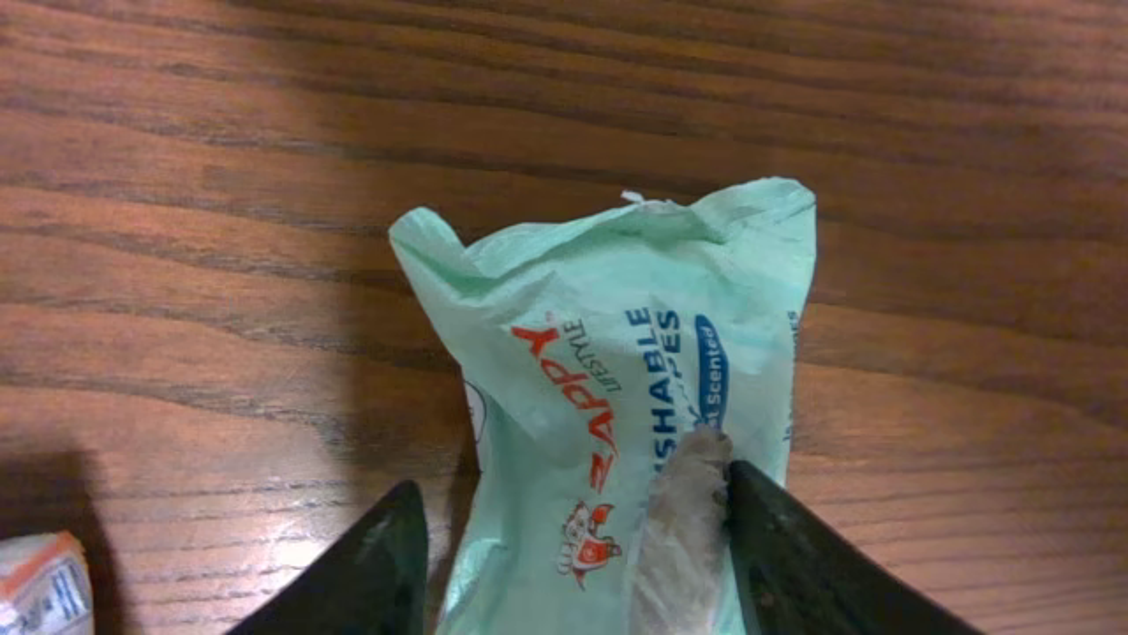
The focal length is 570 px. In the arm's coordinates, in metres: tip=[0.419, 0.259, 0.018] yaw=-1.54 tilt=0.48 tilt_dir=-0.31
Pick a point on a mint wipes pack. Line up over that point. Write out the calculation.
Mint wipes pack: at (617, 425)
Where the gripper would land: (557, 524)
Error right in the image ≈ 0.010 m
Error up in the image ≈ 0.017 m
Image right, in the arm's axes = (cos(yaw), sin(yaw)) = (cos(-1.54), sin(-1.54)) = (0.031, -1.000)
Image up, in the arm's axes = (-sin(yaw), cos(yaw)) = (1.000, 0.031)
Move = error right × image right + error up × image up = 0.010 × (0.031, -1.000) + 0.017 × (1.000, 0.031) = (0.017, -0.009) m
Target = tip + move = (0.419, 0.259) + (0.017, -0.009) = (0.436, 0.250) m
Distance to move = √(0.017² + (-0.009)²) = 0.019 m
Lined up before moving (within 0.02 m)? 0.019 < 0.02, so yes
